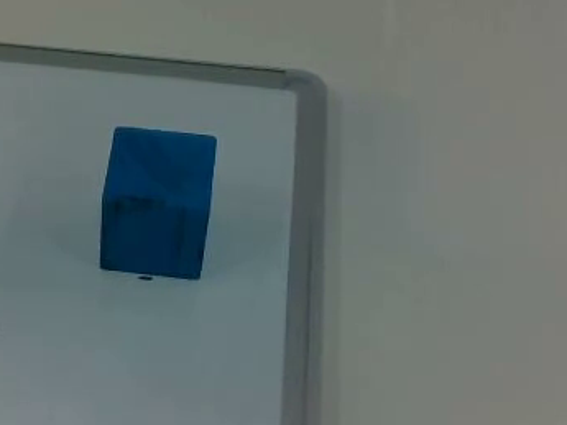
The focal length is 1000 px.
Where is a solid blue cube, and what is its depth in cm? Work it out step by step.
Position in the image: (160, 171)
Opposite edges: (149, 275), (163, 131)
Span in pixels = √((163 − 149)² + (275 − 131)²) = 145 px
Actual span ≈ 6.9 cm
Depth = focal length × actual span ÷ span in pixels = 1000 × 6.9 ÷ 145 = 47.6 cm
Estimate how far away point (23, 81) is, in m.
0.576
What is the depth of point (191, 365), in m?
0.448
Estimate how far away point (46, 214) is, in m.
0.507
